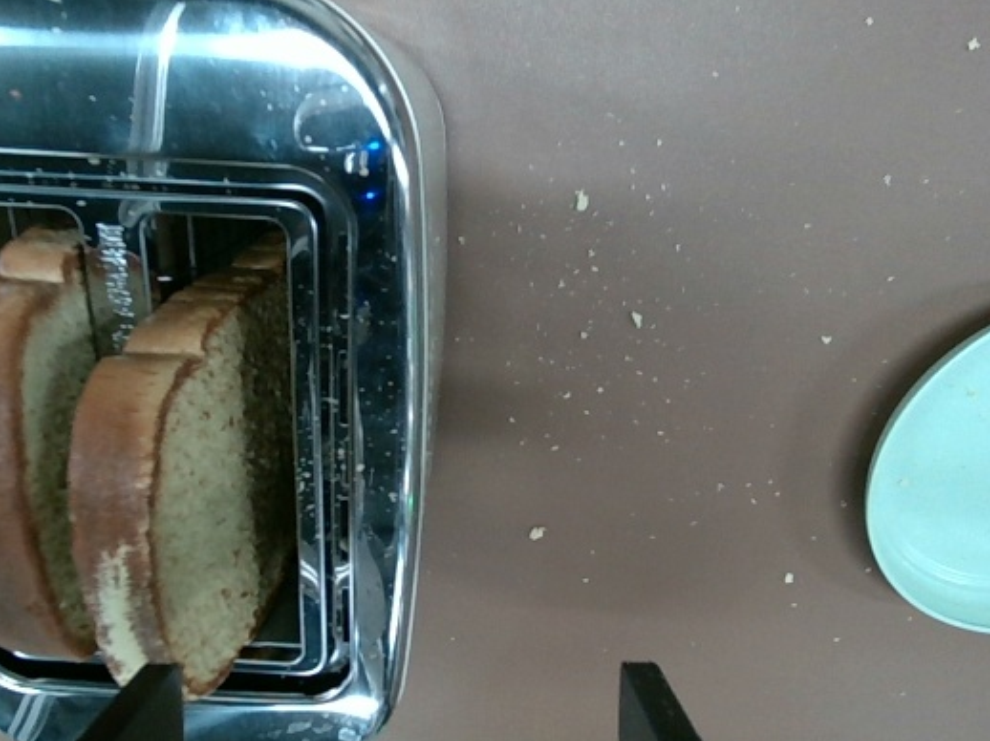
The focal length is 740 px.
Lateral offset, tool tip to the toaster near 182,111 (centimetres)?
5.1cm left.
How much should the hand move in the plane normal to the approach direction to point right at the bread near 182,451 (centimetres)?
5.2cm left / 4.9cm up.
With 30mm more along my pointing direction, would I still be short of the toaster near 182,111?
Nope.
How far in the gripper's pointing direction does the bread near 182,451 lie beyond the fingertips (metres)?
0.013m.
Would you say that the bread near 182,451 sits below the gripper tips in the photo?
Nope.
